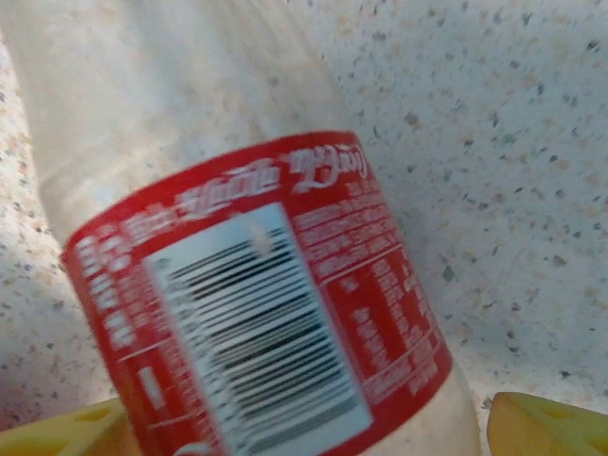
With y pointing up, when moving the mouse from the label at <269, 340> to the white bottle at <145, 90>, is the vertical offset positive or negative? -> Positive
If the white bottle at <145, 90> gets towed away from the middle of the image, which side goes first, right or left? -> Left
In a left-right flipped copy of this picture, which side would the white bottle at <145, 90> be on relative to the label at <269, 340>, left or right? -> Right
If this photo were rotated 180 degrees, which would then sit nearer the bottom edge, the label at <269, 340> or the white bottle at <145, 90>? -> The white bottle
